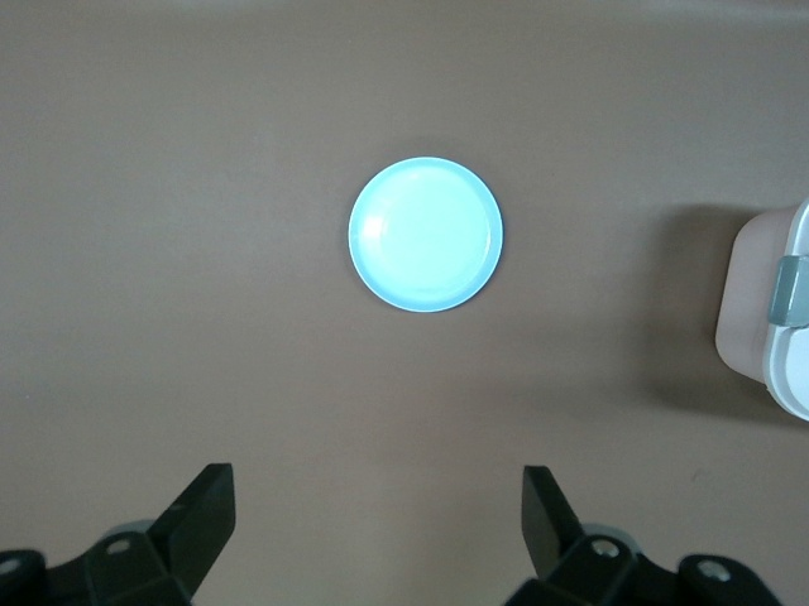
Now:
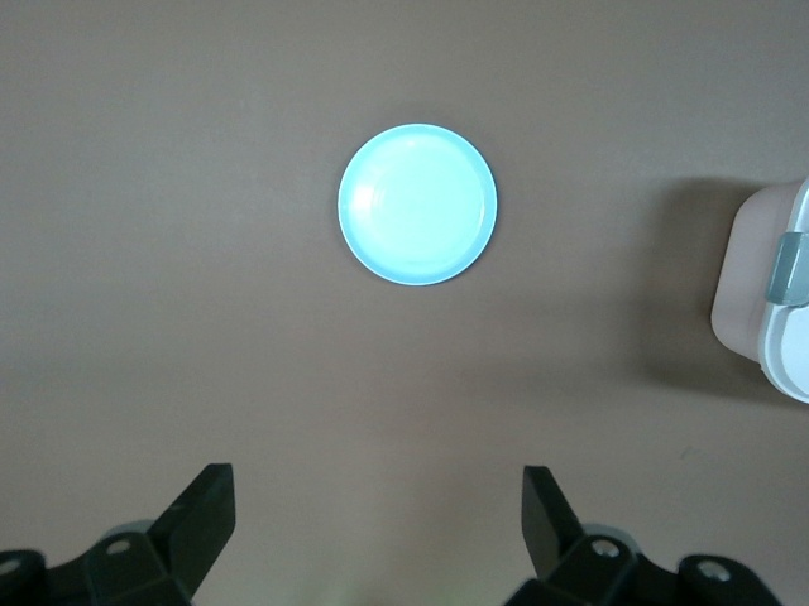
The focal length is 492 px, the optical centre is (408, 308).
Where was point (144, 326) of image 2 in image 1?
[159, 355]
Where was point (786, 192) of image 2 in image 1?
[783, 217]
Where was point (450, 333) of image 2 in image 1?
[459, 359]
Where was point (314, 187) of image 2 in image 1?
[325, 218]
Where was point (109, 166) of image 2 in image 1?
[128, 200]
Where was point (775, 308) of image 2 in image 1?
[778, 330]
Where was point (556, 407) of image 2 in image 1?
[565, 430]
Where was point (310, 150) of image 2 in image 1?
[321, 183]
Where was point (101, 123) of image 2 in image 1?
[122, 160]
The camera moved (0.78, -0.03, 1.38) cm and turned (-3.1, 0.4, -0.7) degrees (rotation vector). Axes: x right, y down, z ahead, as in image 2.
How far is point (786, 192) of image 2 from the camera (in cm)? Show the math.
Same point in image 1: (783, 217)
Lens distortion: small
Without the rotation = (783, 217) rotated by (3.1, -0.4, 0.7) degrees = (783, 194)
Shift in x = 783 - 786 = -3 px, too small to triangulate
Depth: about 48.0 cm
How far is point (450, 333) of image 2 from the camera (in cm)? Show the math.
Same point in image 1: (459, 359)
Lens distortion: small
Without the rotation = (459, 359) rotated by (3.1, -0.4, 0.7) degrees = (455, 333)
Shift in x = 455 - 450 = 5 px, too small to triangulate
Depth: about 60.9 cm
